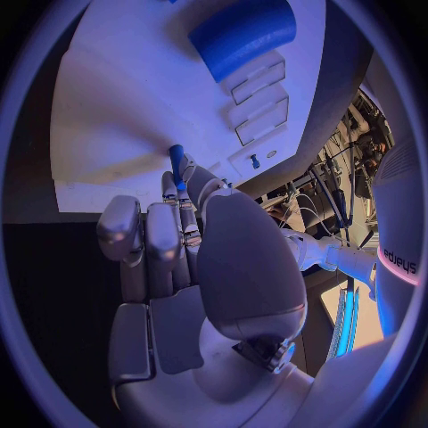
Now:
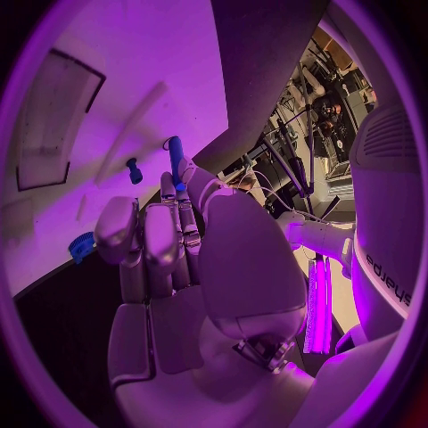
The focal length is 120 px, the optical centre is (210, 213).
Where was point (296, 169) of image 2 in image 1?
[338, 201]
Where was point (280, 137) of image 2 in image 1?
[326, 170]
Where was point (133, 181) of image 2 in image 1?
[255, 167]
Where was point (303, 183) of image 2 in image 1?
[343, 214]
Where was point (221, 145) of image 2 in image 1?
[286, 166]
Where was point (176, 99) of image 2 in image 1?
[285, 132]
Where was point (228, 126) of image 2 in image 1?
[295, 153]
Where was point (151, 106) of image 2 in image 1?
[277, 132]
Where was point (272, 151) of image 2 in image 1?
[319, 180]
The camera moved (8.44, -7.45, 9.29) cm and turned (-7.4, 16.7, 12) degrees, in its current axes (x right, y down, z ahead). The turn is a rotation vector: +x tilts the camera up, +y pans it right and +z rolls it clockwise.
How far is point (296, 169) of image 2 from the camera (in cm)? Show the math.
Same point in image 1: (338, 201)
Lens distortion: too large to triangulate
Depth by eye ≈ 54.5 cm
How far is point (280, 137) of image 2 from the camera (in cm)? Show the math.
Same point in image 1: (326, 170)
Lens distortion: too large to triangulate
Depth by eye ≈ 62.0 cm
